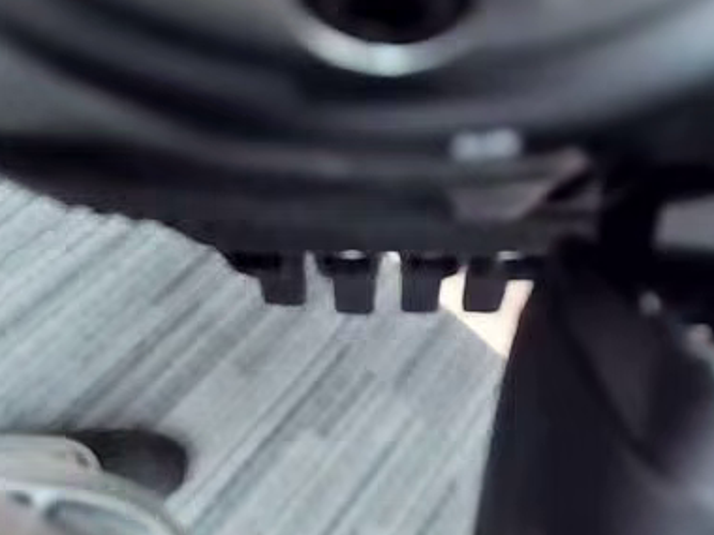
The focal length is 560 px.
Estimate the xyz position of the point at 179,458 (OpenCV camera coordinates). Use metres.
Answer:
(-0.166, 0.182, 0.528)

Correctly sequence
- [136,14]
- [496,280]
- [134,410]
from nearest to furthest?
[136,14], [496,280], [134,410]

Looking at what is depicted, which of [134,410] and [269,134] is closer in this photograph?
[269,134]

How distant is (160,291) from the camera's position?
0.578 metres

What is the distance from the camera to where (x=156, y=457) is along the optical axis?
519 millimetres

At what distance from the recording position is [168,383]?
550mm

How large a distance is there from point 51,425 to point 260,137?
560 mm

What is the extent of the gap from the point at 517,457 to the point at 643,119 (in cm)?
3.7

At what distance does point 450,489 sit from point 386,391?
0.400ft

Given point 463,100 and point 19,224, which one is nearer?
point 463,100

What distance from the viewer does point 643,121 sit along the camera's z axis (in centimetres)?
4.7

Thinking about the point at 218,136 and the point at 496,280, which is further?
the point at 496,280

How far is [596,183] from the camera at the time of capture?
0.175 feet

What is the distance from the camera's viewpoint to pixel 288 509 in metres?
0.532

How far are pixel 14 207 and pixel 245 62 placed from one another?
623mm

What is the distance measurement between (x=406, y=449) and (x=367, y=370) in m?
0.092

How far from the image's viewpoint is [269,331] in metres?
0.585

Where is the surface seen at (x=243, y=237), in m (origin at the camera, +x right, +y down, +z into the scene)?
(-0.014, -0.003, 0.073)

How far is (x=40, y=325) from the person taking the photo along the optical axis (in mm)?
546

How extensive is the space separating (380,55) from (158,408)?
551mm

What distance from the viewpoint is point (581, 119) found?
4.8 centimetres

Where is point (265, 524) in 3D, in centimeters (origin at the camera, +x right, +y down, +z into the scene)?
(-8.6, 24.7, 52.4)

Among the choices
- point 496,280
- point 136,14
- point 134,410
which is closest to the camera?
point 136,14
